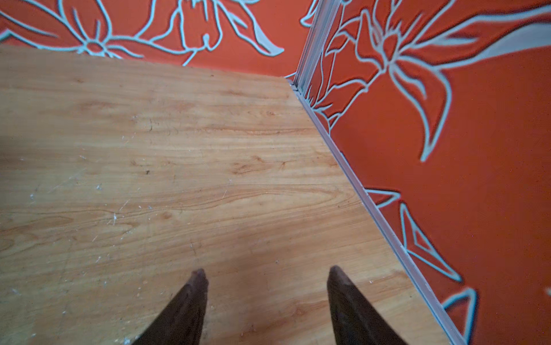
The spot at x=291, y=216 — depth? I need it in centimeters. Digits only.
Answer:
24
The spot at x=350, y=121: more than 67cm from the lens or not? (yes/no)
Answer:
no
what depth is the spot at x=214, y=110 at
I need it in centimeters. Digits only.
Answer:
34
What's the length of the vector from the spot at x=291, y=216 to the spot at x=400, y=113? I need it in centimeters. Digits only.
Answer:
24
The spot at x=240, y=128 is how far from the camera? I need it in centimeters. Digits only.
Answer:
33
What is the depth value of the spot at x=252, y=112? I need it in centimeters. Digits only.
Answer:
36
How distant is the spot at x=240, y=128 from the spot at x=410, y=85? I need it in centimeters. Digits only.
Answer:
27
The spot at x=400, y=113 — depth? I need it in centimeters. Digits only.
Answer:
31
